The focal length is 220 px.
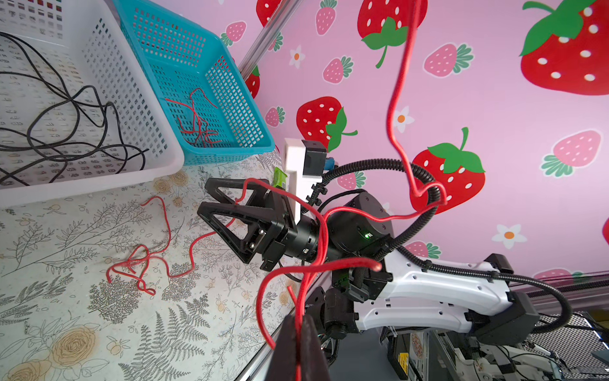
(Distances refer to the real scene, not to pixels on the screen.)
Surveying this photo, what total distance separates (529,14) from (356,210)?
0.545 m

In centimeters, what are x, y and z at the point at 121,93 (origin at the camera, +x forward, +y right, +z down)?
(38.0, -32.0, -15.8)

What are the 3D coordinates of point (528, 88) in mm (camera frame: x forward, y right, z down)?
(470, 461, -196)

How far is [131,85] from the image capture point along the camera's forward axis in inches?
14.47

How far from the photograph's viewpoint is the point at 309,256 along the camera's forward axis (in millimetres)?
266

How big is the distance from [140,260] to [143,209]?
8.4 centimetres

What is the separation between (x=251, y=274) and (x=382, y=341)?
20.64 inches

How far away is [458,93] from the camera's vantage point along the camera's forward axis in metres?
0.528

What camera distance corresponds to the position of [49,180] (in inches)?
11.86

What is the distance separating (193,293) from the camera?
14.66 inches

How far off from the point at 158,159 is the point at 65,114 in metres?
0.161

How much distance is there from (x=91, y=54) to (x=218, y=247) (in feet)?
1.304

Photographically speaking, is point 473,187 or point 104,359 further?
point 473,187

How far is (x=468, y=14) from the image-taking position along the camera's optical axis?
1.617 ft

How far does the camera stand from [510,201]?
20.52 inches

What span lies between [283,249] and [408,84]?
0.539 metres

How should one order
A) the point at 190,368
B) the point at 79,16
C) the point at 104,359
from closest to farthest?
the point at 104,359 → the point at 190,368 → the point at 79,16

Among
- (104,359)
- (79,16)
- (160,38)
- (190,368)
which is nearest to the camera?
(104,359)

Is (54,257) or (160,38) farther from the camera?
(160,38)

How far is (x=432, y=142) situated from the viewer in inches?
22.59

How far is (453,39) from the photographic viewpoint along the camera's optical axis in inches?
20.19

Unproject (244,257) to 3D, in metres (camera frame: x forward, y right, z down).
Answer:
(0.255, -0.071, 0.074)

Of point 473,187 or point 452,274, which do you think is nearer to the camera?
point 452,274
